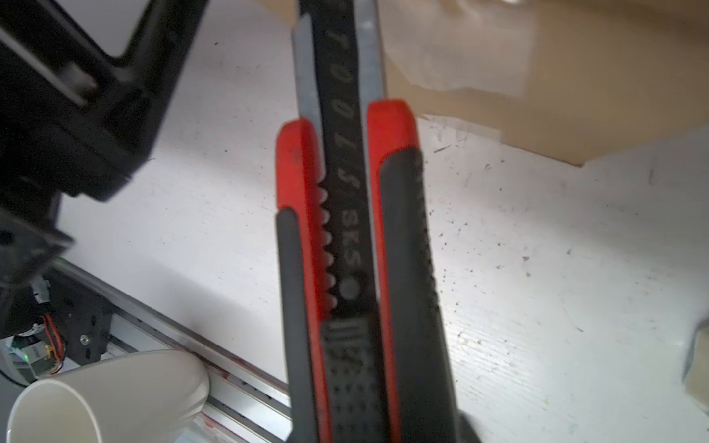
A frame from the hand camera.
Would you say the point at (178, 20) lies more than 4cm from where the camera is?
Yes

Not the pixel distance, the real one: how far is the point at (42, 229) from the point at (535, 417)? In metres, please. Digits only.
0.260

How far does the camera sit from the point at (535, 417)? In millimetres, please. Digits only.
209

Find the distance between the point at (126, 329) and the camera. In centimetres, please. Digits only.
34.0

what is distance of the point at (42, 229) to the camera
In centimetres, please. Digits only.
7.4

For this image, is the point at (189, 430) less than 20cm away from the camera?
No

